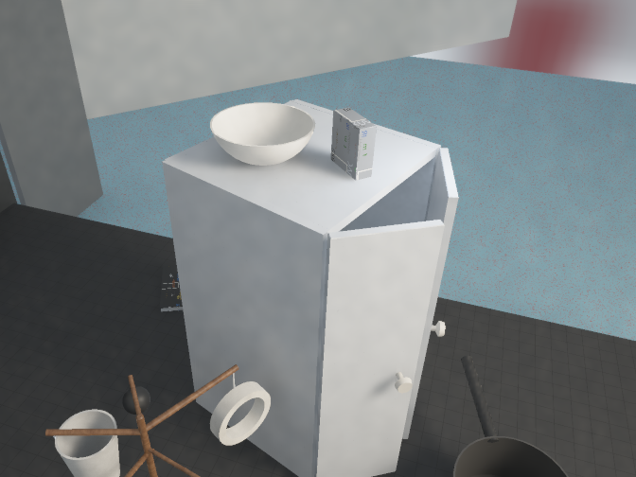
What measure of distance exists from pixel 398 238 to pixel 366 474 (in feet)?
1.780

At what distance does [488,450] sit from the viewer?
3.384 ft

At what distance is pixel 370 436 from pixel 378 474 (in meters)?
0.128

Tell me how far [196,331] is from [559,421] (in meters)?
0.770

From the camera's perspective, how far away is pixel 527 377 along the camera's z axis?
1277 millimetres

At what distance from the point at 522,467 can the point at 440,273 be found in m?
0.434

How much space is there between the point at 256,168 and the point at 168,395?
1.983 feet

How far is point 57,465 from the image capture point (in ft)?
3.470

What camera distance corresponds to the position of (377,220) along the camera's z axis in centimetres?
107.4

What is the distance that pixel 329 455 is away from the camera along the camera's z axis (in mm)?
986

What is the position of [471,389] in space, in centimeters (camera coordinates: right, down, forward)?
(29.3, 28.8, 108.2)

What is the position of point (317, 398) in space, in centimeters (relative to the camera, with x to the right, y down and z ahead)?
(-0.1, 25.8, 90.9)

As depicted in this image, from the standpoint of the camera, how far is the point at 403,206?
3.347 feet

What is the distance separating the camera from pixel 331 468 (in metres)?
1.010

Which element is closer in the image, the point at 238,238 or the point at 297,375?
the point at 238,238

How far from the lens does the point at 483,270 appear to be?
2.727 metres

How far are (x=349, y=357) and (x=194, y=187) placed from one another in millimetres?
343

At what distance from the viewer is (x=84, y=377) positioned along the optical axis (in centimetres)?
122.9

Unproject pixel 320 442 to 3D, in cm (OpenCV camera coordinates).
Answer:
(0.4, 34.5, 95.6)
